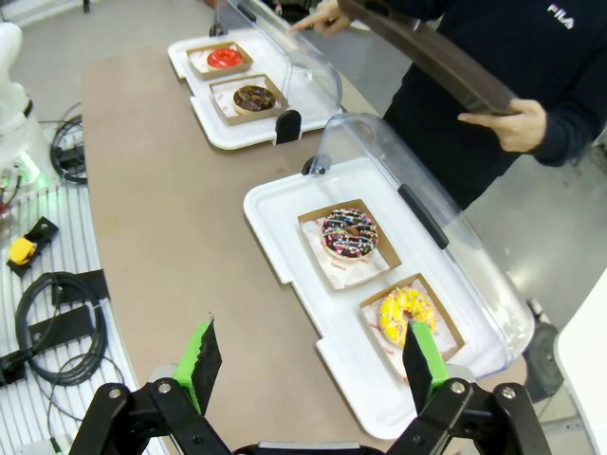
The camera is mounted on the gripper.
> Point 303,328 vs point 363,201: is the first one nearer the camera?
A. No
B. Yes
B
> Tell me the distance from the camera to point 580,225.
A. 386.0cm
B. 220.6cm
B
> closer one? point 597,186 / point 67,388
A. point 67,388
B. point 597,186
A
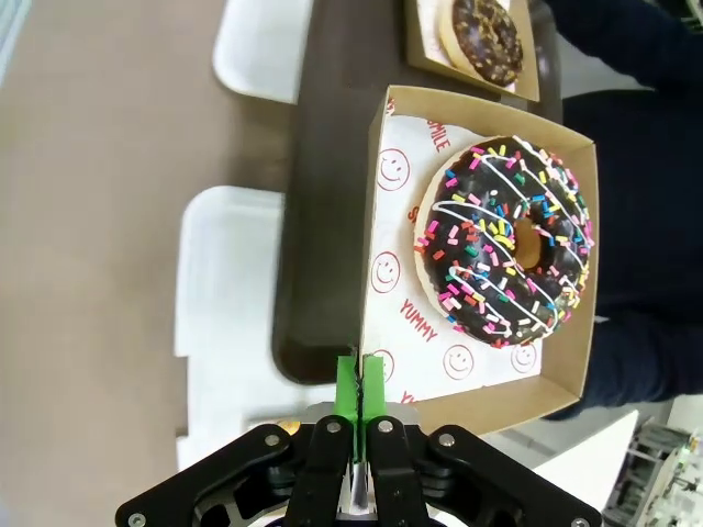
> Point 258,381 vs point 467,474: is the first one nearer the camera?
A. Yes
B. No
B
> Tell me the distance from the camera to point 100,400.
A. 11.8cm
B. 20.8cm
C. 36.5cm
C
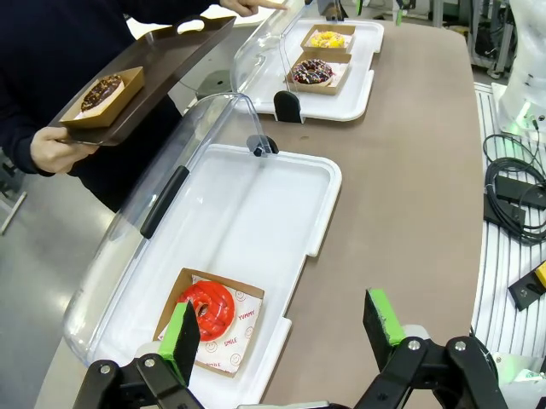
> Point 295,165 vs point 387,58: is the first one nearer the camera?
A. No
B. Yes
B
> Tell me the distance from the camera to point 78,335.
A. 16.5cm
B. 47.3cm
C. 27.9cm
D. 9.8cm
C
